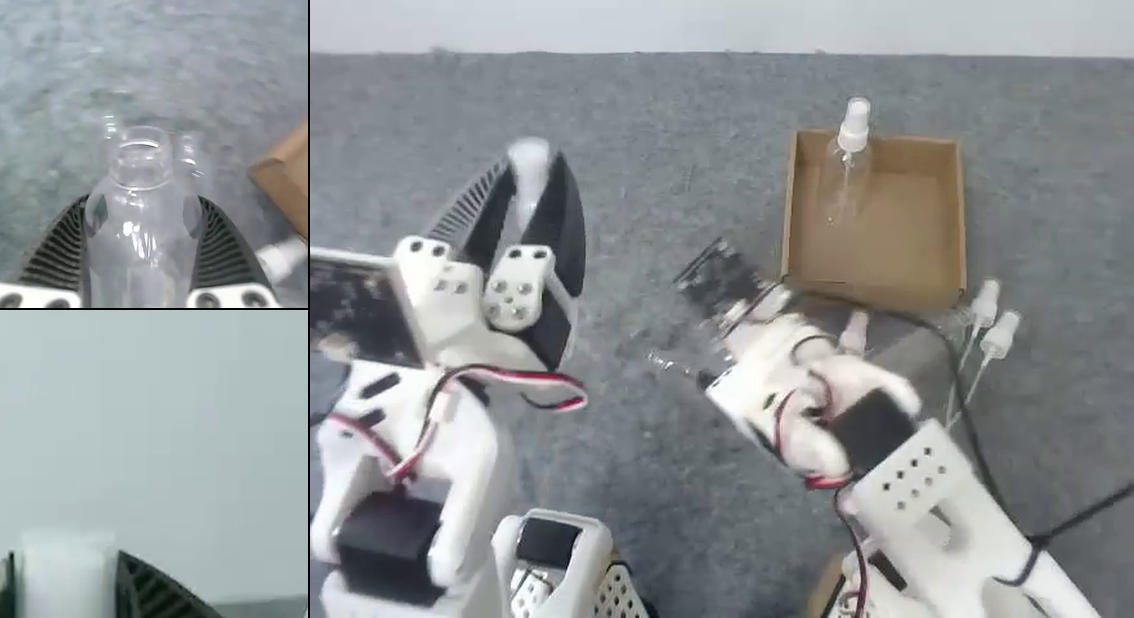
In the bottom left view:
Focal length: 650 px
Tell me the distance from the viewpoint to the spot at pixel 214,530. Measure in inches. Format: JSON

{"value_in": 29}

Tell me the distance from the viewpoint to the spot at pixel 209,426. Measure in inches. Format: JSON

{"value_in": 27}

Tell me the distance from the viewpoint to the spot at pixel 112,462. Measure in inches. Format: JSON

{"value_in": 26}

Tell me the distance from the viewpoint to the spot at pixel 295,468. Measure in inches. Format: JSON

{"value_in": 28}

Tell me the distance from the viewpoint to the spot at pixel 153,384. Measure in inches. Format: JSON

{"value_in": 25}

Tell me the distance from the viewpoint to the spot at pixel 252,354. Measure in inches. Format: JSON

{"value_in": 25}

